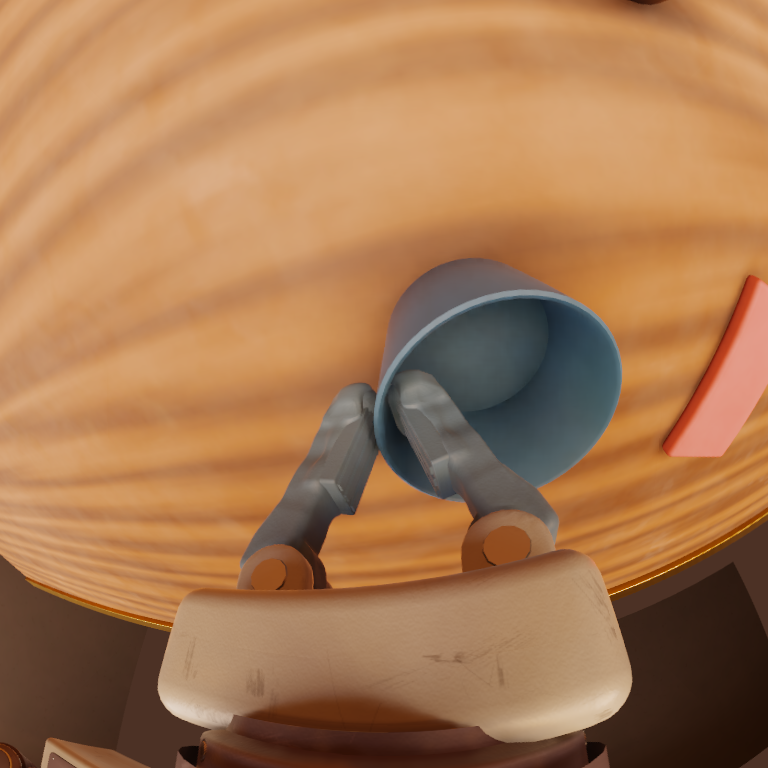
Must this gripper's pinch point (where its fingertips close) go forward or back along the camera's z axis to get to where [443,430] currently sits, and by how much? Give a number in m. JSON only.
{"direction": "back", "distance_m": 0.031}

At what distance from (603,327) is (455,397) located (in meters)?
0.078

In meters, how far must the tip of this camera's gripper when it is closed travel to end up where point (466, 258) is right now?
0.061

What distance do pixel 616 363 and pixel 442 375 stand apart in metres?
0.072

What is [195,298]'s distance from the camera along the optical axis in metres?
0.136

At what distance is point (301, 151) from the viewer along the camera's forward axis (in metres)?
0.105

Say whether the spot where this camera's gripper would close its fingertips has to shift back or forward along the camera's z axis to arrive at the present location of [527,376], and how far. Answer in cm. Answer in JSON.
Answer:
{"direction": "forward", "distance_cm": 2.4}

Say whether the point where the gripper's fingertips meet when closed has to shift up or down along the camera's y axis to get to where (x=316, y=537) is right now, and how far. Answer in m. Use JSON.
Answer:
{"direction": "down", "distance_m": 0.034}

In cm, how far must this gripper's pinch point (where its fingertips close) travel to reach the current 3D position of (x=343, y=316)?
4.3

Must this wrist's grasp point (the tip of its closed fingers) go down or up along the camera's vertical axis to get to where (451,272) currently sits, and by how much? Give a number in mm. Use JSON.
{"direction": "up", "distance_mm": 42}

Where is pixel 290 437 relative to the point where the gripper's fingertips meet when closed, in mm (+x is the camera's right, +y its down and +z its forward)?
(-51, 22, 56)

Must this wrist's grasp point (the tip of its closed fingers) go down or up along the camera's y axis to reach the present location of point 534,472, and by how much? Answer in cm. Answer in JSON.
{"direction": "down", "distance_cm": 2.7}

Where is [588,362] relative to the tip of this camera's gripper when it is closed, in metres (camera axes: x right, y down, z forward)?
(0.070, -0.014, -0.014)

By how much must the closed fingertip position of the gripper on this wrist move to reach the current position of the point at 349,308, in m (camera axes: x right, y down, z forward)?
(-0.016, -0.037, 0.017)

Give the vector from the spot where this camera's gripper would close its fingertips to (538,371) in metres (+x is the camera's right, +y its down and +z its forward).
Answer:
(0.066, -0.012, 0.021)

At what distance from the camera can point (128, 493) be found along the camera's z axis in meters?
0.218

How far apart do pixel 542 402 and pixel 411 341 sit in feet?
0.264

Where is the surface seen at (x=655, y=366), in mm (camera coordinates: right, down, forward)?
(149, -10, 154)

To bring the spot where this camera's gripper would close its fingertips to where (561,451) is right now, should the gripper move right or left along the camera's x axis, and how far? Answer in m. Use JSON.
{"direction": "right", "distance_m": 0.065}

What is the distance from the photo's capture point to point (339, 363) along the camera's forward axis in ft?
0.506
